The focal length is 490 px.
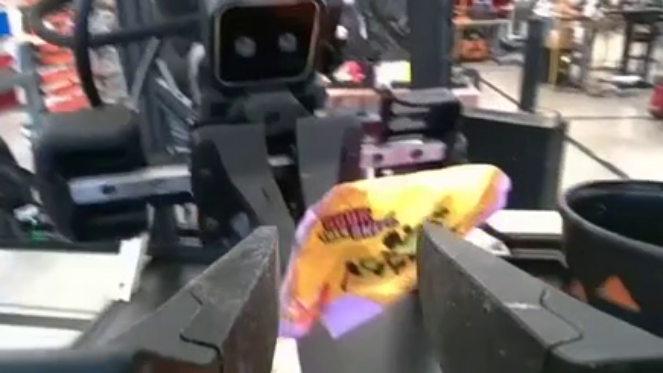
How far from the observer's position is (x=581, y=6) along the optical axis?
16.230 feet

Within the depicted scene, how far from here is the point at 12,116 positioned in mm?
3535

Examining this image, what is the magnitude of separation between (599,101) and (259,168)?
5.73 meters

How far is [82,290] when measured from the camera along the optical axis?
209.6cm

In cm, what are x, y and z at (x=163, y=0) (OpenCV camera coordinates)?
(-9.0, -9.9, 25.5)

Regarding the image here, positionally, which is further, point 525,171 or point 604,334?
point 525,171

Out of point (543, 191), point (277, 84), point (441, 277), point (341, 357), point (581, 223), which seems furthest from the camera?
point (543, 191)

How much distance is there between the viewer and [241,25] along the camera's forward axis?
0.20 metres

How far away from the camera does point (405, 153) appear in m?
0.24

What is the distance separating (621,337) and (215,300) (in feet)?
0.17

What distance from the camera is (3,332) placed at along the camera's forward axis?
5.946ft

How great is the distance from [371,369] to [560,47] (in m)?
5.43

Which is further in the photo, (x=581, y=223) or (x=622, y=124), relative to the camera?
(x=622, y=124)

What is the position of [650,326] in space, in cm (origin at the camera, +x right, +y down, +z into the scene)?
(24.0, 10.5, 39.0)

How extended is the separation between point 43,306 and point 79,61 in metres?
2.11

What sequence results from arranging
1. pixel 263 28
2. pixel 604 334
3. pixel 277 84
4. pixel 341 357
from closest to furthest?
pixel 604 334
pixel 263 28
pixel 277 84
pixel 341 357

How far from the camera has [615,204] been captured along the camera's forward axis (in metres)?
0.50

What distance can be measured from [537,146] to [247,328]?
257.6cm

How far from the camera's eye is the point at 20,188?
65.3 cm

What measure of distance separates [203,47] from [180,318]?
178 millimetres

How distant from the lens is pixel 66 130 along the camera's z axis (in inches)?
7.23

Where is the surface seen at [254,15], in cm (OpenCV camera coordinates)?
(-3.1, -6.9, 19.5)

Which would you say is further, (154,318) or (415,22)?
(415,22)
